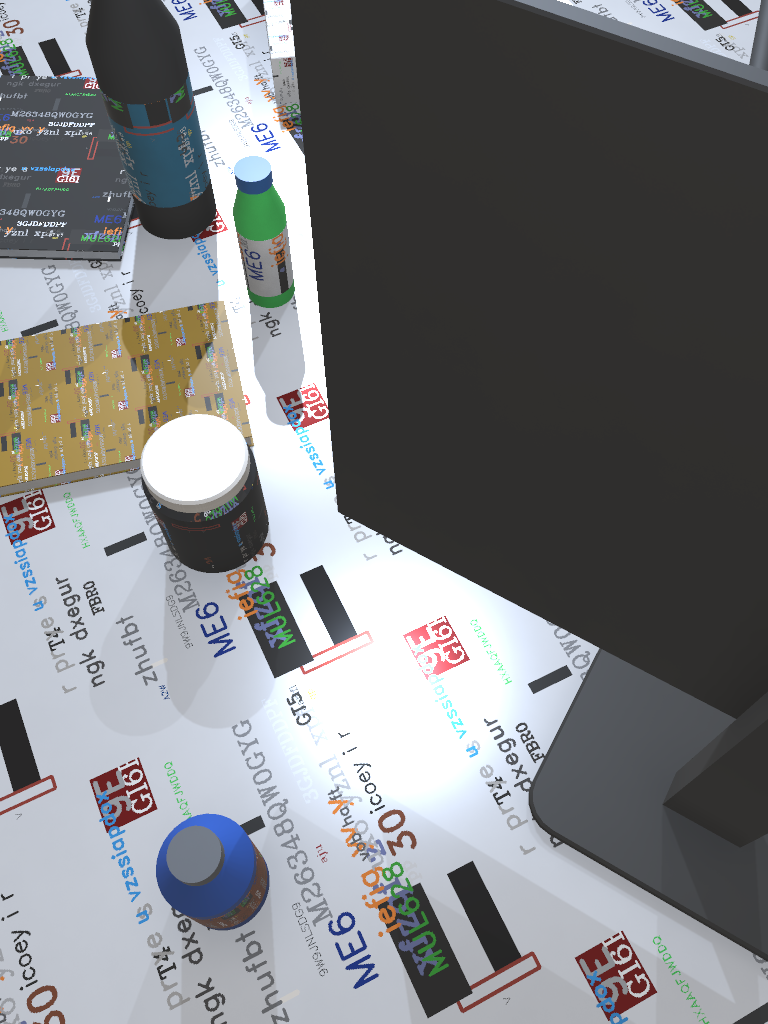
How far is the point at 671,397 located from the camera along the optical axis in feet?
1.159

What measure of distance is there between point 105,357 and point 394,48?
0.570 m

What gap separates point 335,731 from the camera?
66.5cm

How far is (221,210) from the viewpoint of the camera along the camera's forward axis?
3.008ft

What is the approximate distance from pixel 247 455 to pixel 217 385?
0.544ft

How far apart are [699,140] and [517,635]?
0.479 metres

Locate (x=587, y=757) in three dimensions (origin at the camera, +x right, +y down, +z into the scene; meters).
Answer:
(0.141, 0.170, 0.646)

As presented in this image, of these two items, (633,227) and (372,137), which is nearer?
(633,227)

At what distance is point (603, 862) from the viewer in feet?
2.013

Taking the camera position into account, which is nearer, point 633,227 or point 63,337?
point 633,227

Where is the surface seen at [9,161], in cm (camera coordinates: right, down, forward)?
(-37.5, -35.1, 93.2)

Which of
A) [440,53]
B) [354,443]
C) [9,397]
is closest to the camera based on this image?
[440,53]

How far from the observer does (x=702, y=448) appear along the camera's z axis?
14.43 inches

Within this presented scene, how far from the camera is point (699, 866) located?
61.1 centimetres

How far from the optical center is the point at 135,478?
76.7 centimetres

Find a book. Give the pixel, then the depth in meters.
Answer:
(60,172), 0.925 meters

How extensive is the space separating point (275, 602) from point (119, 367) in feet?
0.849

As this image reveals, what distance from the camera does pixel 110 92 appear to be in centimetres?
76.4
